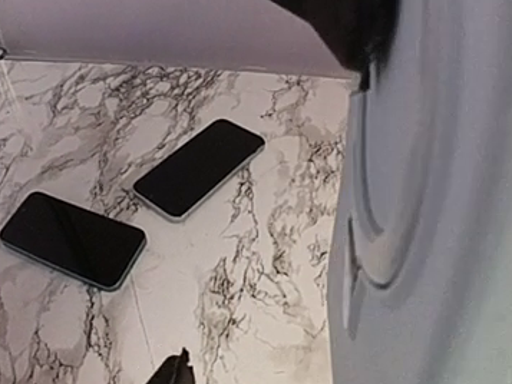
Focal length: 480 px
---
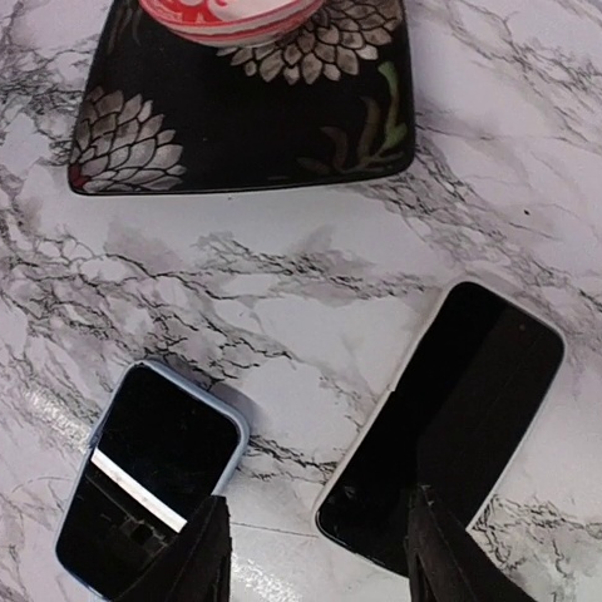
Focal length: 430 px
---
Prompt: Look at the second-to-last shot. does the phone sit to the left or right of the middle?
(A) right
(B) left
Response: (B) left

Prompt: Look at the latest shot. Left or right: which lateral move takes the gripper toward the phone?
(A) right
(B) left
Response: (A) right

